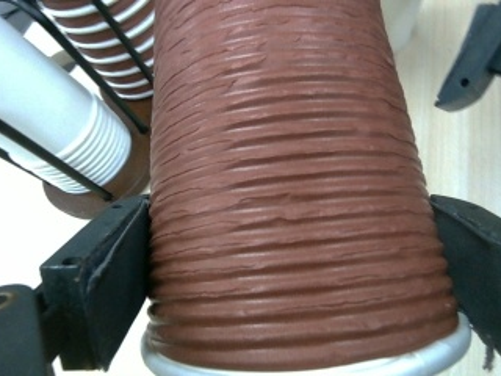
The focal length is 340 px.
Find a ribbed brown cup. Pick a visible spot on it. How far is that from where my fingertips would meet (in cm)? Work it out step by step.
Where the fingertips would meet: pixel (290, 211), depth ≈ 11.4 cm
Ribbed brown cup: pixel (301, 282), depth ≈ 5.8 cm
Forward = object depth − fingertip depth = 5.8 − 11.4 = -5.6 cm
Right of the fingertips ≈ -0.3 cm
Down from the fingertips ≈ 0.9 cm
Distance = √(forward² + right² + down²) = √((-5.6)² + (-0.3)² + 0.9²) = 5.7 cm
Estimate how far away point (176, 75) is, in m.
0.080
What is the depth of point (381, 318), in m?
0.056
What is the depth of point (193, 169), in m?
0.072
